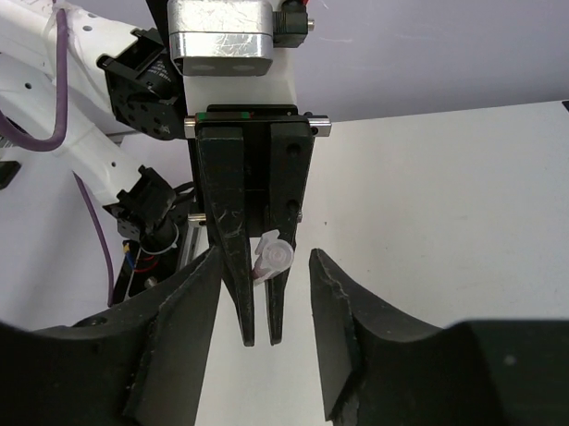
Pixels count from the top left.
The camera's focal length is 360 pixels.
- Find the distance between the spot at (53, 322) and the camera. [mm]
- approx. 536 mm
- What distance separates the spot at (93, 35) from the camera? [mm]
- approx. 288 mm
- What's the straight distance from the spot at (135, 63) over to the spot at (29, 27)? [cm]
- approx. 9.0 cm
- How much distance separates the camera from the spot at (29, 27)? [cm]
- approx. 28.5 cm
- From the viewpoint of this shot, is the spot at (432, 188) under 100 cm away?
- yes
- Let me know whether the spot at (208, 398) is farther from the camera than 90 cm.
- no
